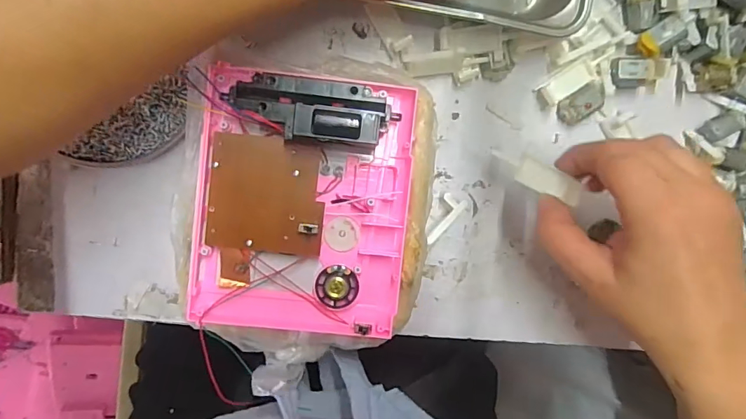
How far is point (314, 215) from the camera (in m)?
0.282
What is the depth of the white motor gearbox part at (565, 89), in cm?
33.2
